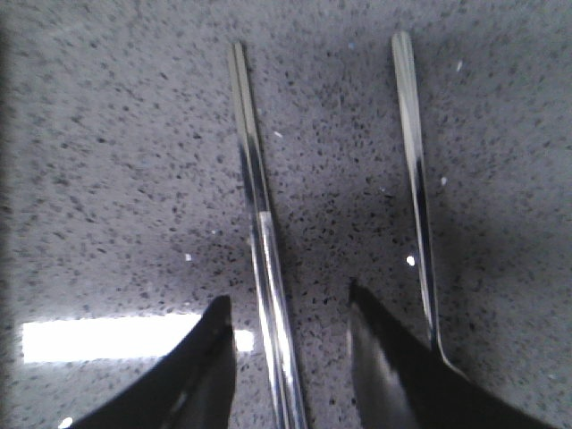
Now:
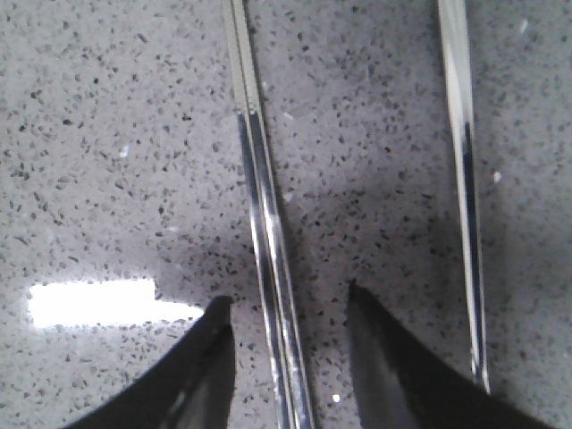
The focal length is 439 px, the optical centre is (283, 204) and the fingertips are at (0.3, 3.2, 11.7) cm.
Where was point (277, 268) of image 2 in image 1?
[269, 257]
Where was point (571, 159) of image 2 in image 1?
[501, 167]
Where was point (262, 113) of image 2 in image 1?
[257, 132]
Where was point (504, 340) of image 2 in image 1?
[456, 314]
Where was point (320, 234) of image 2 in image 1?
[304, 228]
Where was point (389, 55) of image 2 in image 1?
[355, 88]
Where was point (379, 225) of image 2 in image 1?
[351, 220]
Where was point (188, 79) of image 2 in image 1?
[199, 107]
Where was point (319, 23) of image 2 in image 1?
[301, 64]
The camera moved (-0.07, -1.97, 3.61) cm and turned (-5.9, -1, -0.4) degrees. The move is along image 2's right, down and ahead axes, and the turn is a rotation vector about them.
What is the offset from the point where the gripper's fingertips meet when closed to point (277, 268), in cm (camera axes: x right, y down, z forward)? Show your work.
Match in image 1: (269, 257)
Lens distortion: small
With the camera's turn undone = (269, 257) rotated by (5.9, 1, 0.4) degrees = (277, 211)
Shift in y = 211 - 268 = -57 px
Pixels from centre = 211 - 204 = 7 px
Depth = (focal length × move down - pixels from centre × move ahead) / shift = (439 × (-1.97) - 7 × 3.61) / (-57) = (-864.83 - 25.27) / (-57) = -890.1 / (-57) = 15.6 cm
Right of the camera = (x - centre x) × depth / focal length = (277 - 283) × 15.6 / 439 = -0.2 cm
Down from the camera = (y - centre y) × depth / focal length = (268 - 204) × 15.6 / 439 = 2.3 cm
From the fingertips = (right, down, depth) - fingertips = (-0.2, 2.3, 15.6) - (0.3, 3.2, 11.7) = (-0.5, -0.9, 3.9) cm
Between the fingers? no
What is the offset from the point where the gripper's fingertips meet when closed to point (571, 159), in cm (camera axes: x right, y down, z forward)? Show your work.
Match in image 1: (501, 167)
Lens distortion: small
With the camera's turn undone = (501, 167) rotated by (5.9, 1, 0.4) degrees = (514, 122)
Shift in x = 514 - 571 = -57 px
Pixels from centre = 514 - 283 = 231 px
Depth = (focal length × move right - pixels from centre × move ahead) / shift = (439 × (-0.07) - 231 × 3.61) / (-57) = (-30.73 - 833.91) / (-57) = -864.64 / (-57) = 15.2 cm
Right of the camera = (x - centre x) × depth / focal length = (571 - 283) × 15.2 / 439 = 10.0 cm
Down from the camera = (y - centre y) × depth / focal length = (159 - 204) × 15.2 / 439 = -1.6 cm
From the fingertips = (right, down, depth) - fingertips = (10.0, -1.6, 15.2) - (0.3, 3.2, 11.7) = (9.7, -4.8, 3.5) cm
Between the fingers? no
